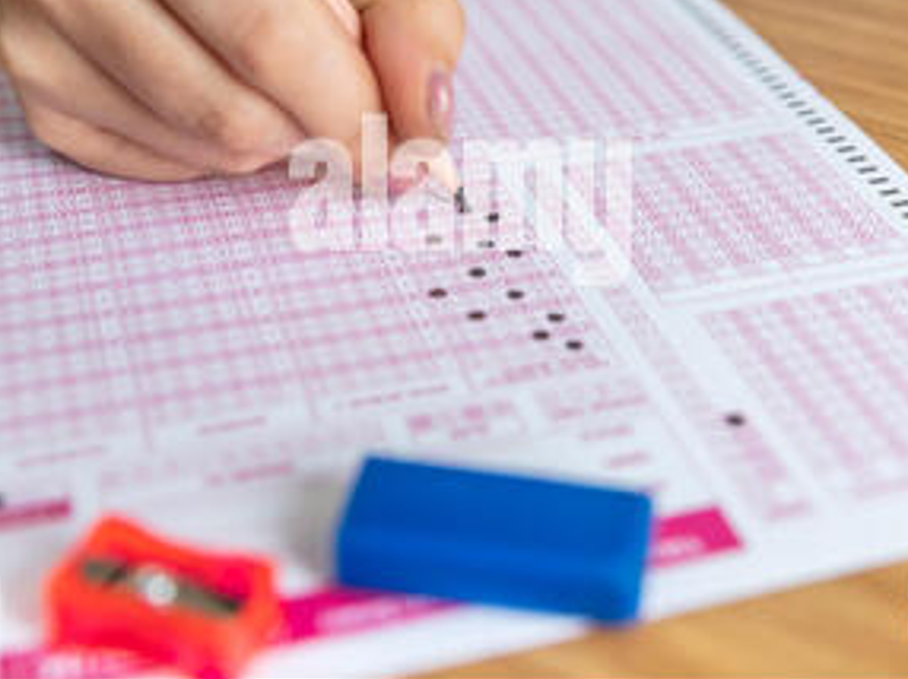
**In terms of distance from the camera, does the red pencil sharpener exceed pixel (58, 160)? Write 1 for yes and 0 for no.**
0

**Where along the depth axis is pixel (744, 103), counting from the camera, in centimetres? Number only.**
45.0

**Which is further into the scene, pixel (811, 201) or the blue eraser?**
pixel (811, 201)

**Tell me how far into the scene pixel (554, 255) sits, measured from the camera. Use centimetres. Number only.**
39.6

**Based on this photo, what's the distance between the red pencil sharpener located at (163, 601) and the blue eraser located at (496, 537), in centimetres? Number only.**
5.0

